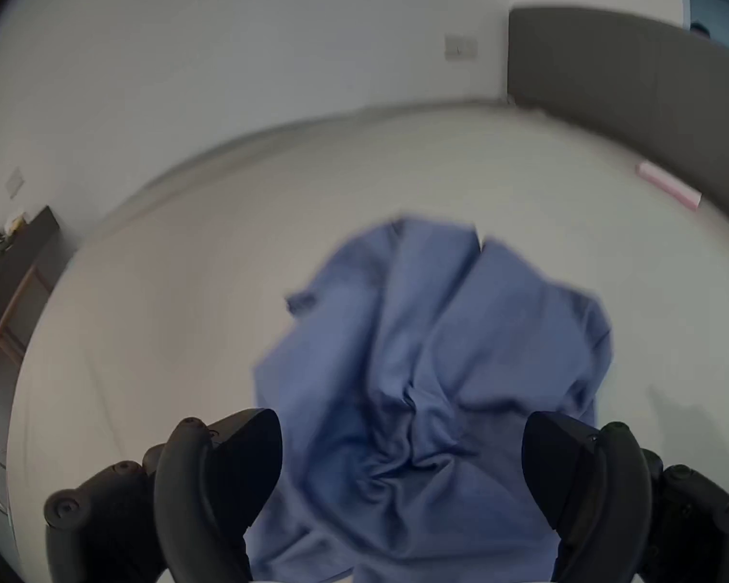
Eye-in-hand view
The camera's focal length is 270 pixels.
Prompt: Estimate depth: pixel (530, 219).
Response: 31.9 centimeters

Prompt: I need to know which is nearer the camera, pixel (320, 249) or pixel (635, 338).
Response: pixel (635, 338)

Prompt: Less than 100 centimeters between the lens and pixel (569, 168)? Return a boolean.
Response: true

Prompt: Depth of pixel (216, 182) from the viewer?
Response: 61.6 centimeters

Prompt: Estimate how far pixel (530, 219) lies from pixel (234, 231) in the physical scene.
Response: 45.1 centimeters

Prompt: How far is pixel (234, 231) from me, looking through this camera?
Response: 41.5 centimeters

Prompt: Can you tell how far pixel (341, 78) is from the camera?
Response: 84.0 centimeters

